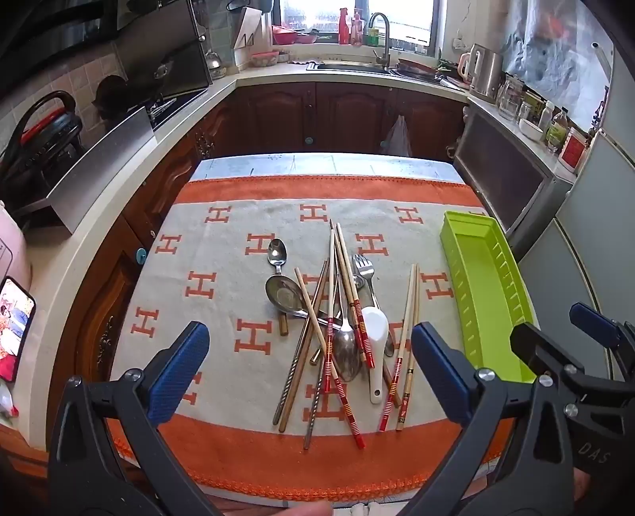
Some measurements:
1. Looking at this photo, what's the depth of the surface at <256, 108>? Give it in centimeters. Roughly is fine. Number only.
95
2. Looking at this photo, what's the depth of the surface at <454, 386>? Give it in centimeters. Roughly is fine. Number only.
7
3. Looking at this photo, what's the depth of the surface at <406, 156>? Give it in centimeters. Roughly is fine. Number only.
105
4. Looking at this photo, what's the depth of the surface at <283, 46>? Give it in centimeters. Roughly is fine. Number only.
109
5. Looking at this photo, what's the depth of the surface at <133, 230>? Give it in centimeters. Roughly is fine. Number only.
42
